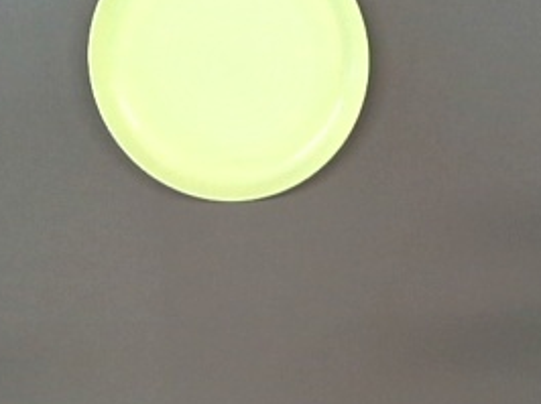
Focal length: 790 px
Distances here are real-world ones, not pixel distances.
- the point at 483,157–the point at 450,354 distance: 6 inches
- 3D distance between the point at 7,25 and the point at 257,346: 11 inches
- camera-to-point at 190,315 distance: 23 inches
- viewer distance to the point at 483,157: 22 inches
